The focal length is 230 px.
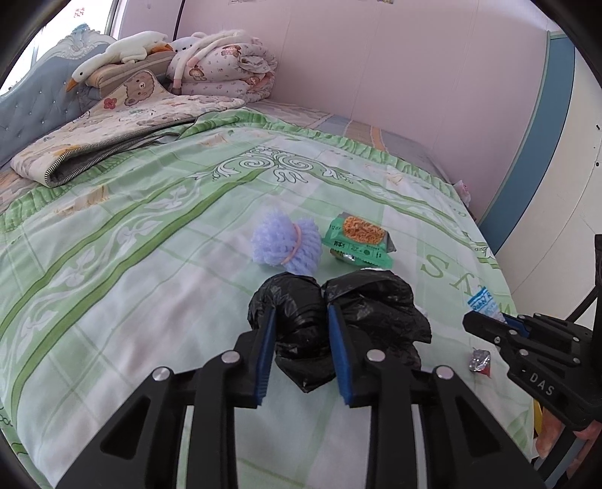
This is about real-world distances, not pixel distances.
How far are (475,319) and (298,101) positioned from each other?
169.5cm

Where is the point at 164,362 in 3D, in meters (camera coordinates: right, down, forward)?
(-0.100, 0.078, 0.135)

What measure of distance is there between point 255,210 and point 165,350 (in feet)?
0.691

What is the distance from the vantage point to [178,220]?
25.5cm

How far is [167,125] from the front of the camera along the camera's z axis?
1.646 ft

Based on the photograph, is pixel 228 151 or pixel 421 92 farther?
pixel 421 92

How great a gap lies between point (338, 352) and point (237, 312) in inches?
4.85

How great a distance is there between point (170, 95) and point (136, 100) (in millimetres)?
209

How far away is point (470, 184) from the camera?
1268 mm

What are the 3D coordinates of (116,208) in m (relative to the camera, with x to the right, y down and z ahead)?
(-0.259, -0.066, 0.241)

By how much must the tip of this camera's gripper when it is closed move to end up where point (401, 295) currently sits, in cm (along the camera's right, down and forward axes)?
(6.4, -0.9, 0.7)

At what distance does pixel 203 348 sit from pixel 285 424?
82mm

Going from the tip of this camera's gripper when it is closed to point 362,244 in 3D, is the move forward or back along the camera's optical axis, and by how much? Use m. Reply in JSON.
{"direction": "forward", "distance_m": 0.108}

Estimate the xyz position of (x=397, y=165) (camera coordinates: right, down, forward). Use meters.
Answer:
(0.301, -0.285, 0.646)

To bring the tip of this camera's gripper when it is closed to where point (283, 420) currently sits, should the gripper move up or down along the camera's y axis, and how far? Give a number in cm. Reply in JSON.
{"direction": "down", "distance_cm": 7.6}

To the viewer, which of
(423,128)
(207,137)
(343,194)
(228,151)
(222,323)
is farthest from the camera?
(423,128)

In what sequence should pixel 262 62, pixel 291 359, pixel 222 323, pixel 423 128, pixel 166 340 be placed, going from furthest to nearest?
pixel 423 128 → pixel 262 62 → pixel 222 323 → pixel 166 340 → pixel 291 359

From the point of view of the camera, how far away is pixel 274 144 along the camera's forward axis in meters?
0.542

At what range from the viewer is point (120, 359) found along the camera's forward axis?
0.122 m

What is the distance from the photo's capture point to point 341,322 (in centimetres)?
10.0

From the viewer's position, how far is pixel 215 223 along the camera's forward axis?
0.265m

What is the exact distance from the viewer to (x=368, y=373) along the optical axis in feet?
0.225

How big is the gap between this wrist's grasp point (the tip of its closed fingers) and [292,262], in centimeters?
8.3

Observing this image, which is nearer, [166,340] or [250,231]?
[166,340]

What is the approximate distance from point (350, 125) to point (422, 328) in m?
1.236

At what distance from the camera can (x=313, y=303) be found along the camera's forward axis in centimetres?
12.7

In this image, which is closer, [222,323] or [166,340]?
[166,340]
